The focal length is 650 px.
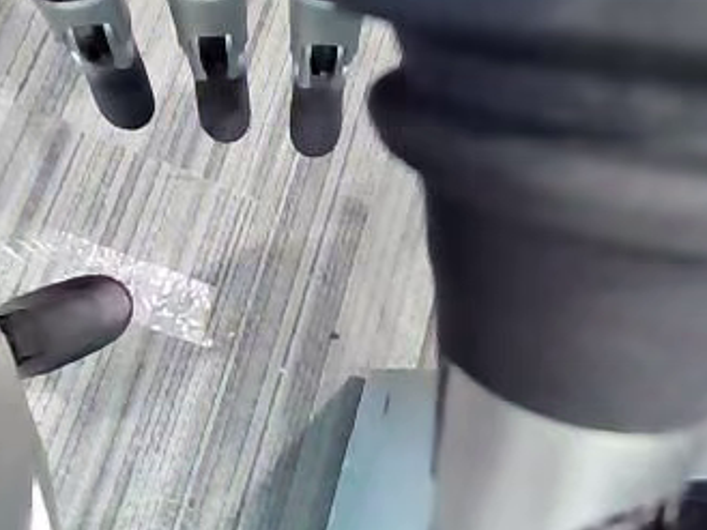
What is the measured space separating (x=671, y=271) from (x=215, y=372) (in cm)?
56.2

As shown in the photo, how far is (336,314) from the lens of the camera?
2.117 ft

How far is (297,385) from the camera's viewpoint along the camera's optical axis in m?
0.619

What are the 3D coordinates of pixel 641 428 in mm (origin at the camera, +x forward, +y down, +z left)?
(72, 17, -30)

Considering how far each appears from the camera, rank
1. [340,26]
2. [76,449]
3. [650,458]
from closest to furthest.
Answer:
[650,458] < [340,26] < [76,449]

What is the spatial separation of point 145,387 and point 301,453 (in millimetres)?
159

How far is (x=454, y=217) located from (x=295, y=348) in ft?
1.865

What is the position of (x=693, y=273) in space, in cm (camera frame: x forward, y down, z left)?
(5.8, 0.1, -2.8)

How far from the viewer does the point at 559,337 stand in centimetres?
6.8

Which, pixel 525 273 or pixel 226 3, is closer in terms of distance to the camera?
pixel 525 273

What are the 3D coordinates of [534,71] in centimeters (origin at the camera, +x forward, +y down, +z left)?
(5.2, -1.5, -1.4)

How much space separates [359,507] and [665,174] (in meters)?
0.565

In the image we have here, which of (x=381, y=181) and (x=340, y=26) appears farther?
(x=381, y=181)

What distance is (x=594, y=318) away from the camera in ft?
0.213

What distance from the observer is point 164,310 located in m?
0.580

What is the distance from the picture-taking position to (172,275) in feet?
1.927

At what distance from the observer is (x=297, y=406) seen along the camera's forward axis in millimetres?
615

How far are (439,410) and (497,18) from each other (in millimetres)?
54

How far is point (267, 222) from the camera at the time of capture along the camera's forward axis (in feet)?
2.074

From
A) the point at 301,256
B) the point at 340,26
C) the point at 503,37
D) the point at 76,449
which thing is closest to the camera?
the point at 503,37

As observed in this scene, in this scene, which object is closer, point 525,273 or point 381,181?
point 525,273

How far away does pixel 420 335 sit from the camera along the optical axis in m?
0.678

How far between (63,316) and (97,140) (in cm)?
16.7
